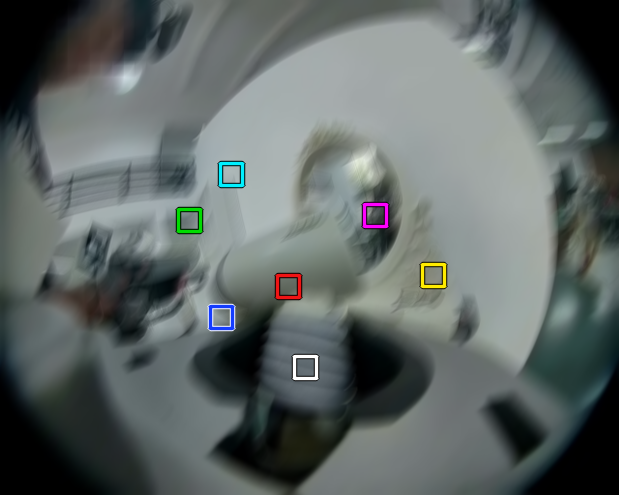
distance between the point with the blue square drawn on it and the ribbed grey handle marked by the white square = 1.38 m.
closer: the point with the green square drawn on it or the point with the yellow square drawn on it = The point with the yellow square drawn on it.
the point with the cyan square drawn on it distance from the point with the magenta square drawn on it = 1.34 m.
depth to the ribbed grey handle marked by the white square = 0.05 m.
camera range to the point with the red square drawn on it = 0.08 m.
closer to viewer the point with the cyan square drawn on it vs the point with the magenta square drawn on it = The point with the magenta square drawn on it.
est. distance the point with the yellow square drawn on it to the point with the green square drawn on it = 4.54 m.
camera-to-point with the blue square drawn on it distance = 1.07 m.
